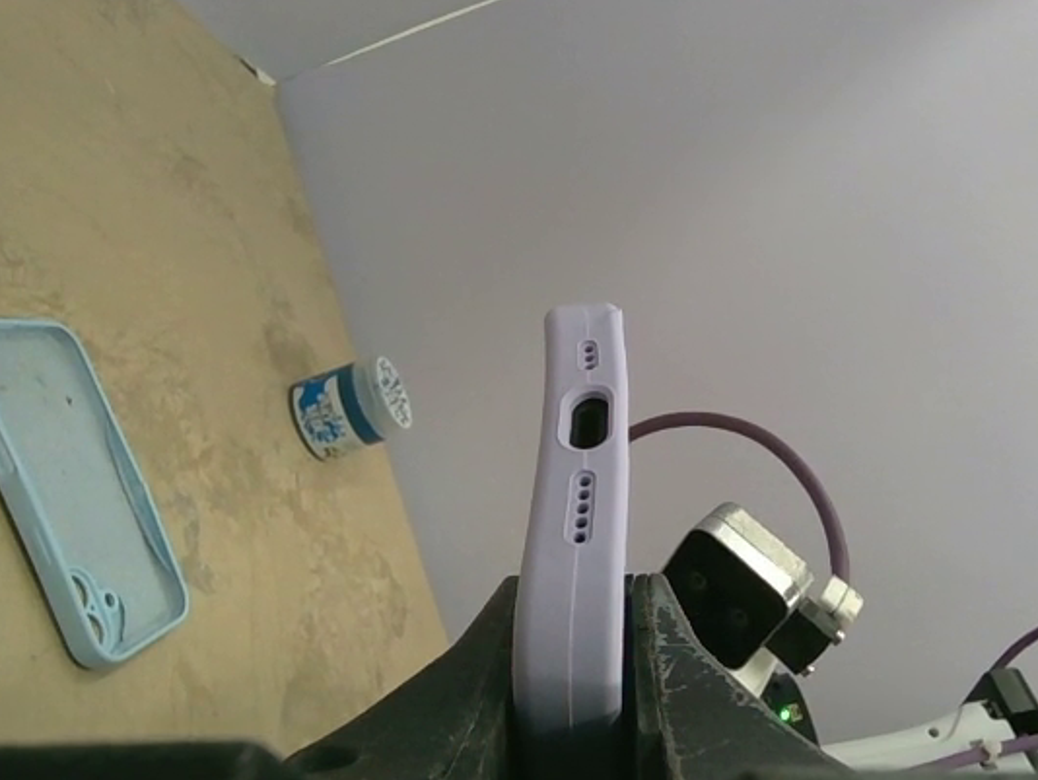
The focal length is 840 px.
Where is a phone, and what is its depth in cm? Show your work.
Position in the image: (570, 598)
Edge pixels: (517, 603), (622, 605)
Span in the image = √((622 − 517)² + (605 − 603)²) = 105 px
Physical span ≈ 1.2 cm
Distance = focal length × physical span ÷ span in the image = 840 × 1.2 ÷ 105 = 9.6 cm
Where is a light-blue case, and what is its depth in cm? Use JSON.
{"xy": [20, 374], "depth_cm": 35.7}
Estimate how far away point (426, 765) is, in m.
0.070
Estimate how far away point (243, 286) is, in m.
0.609
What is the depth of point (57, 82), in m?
0.461
